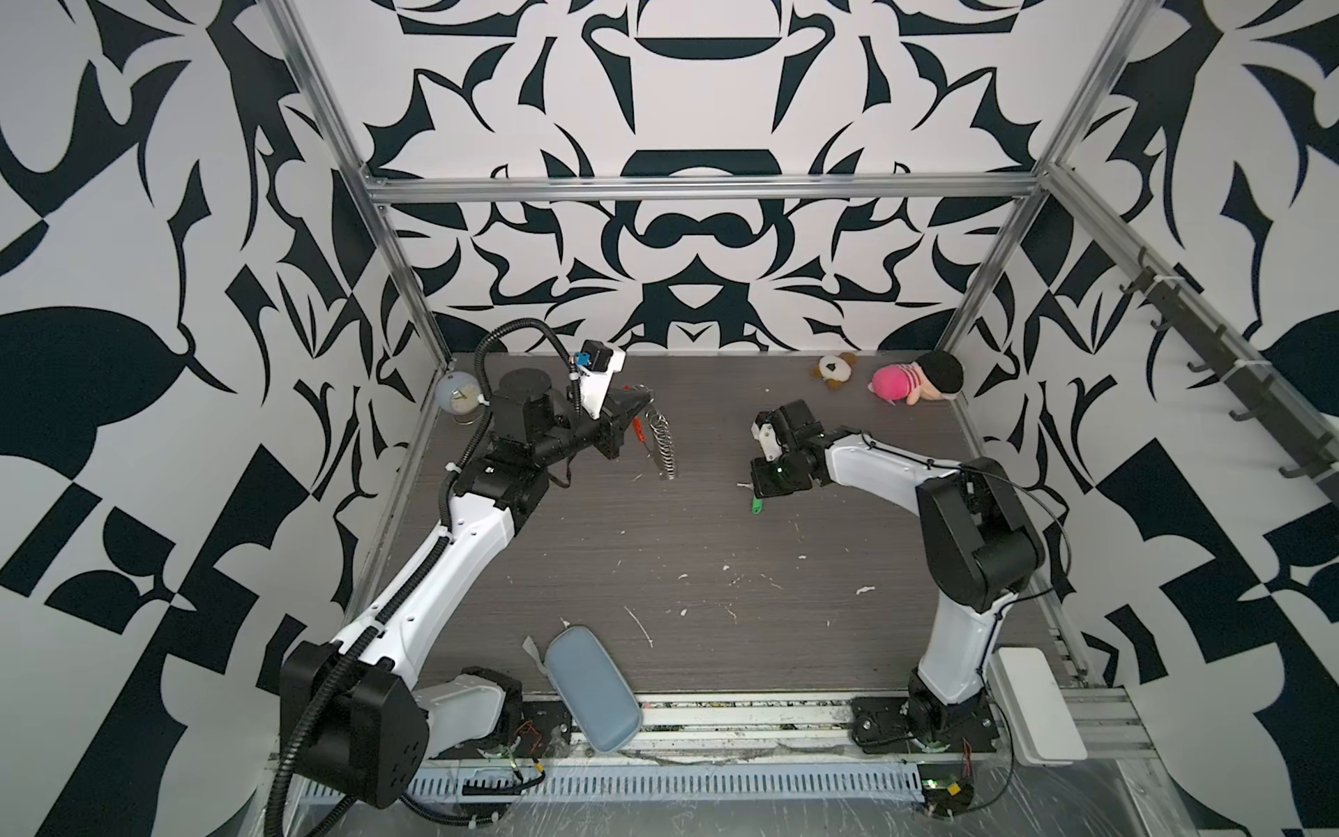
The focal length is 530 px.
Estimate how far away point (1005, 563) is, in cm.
51.7
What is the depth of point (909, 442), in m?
1.123
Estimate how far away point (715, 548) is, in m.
0.940
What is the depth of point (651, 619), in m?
0.858
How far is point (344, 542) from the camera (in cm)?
90.8
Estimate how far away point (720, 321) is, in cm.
123.1
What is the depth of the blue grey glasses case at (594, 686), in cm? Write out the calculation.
Endpoints: (561, 629), (626, 744)
Actual size ~ 18.5 cm
Size in the image = sqrt((626 - 561)**2 + (744 - 629)**2) = 132 px
Depth = focal length * actual size / size in the image = 530 * 18.5 / 132 = 74.3 cm
